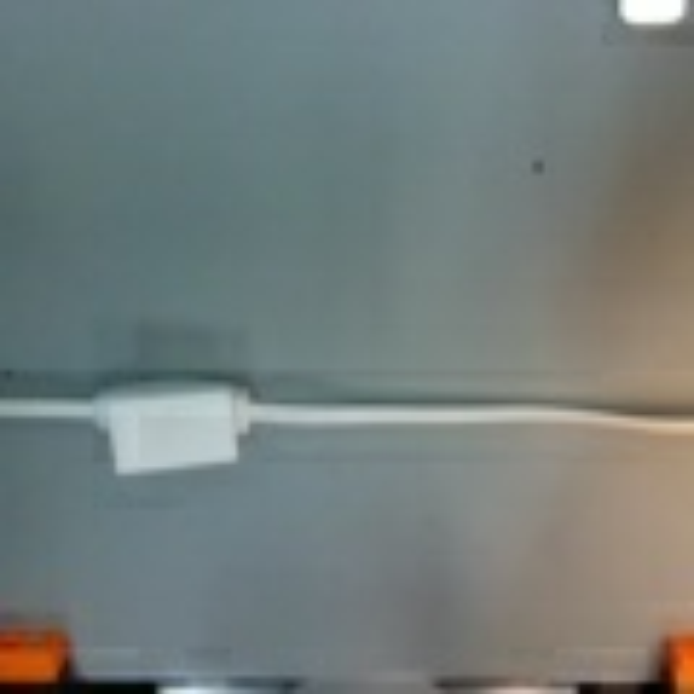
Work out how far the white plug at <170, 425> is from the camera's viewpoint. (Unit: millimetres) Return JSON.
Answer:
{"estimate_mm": 321}
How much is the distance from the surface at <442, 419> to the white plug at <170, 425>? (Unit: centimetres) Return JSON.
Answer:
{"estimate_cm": 10.4}
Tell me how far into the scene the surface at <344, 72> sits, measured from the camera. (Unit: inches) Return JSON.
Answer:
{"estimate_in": 11.7}
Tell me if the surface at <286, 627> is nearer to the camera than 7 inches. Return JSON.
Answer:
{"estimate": false}
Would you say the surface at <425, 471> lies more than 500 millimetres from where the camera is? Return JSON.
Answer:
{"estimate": false}
